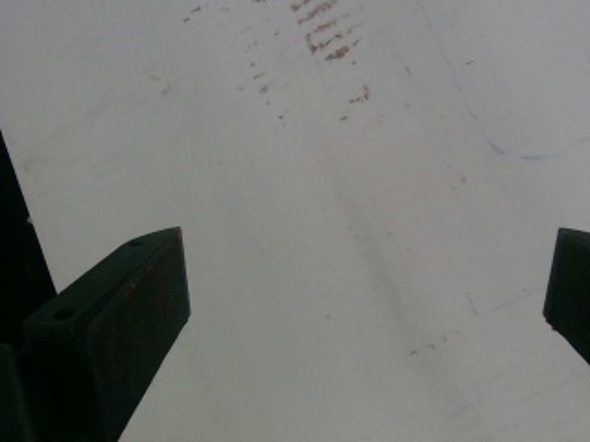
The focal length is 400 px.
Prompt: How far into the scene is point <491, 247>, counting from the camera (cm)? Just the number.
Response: 24

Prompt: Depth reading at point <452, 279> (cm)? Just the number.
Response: 24

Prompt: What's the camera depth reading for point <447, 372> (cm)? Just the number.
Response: 24

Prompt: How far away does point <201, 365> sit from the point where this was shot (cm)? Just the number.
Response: 27

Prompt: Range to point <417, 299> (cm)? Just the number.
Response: 24

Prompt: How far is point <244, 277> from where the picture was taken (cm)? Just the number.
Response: 26

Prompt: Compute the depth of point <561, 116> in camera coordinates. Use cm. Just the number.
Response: 24

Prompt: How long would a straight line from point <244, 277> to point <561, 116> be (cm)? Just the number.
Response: 23

